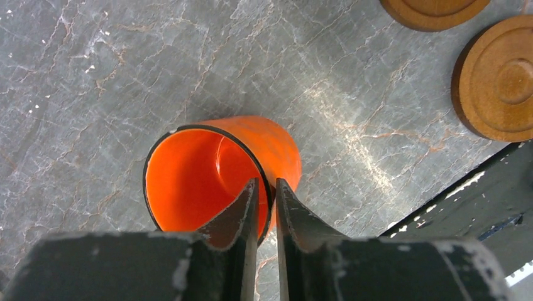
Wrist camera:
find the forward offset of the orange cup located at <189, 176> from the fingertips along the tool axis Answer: Approx. 1.2 inches.
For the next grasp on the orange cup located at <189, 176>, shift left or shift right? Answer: Hmm, left.
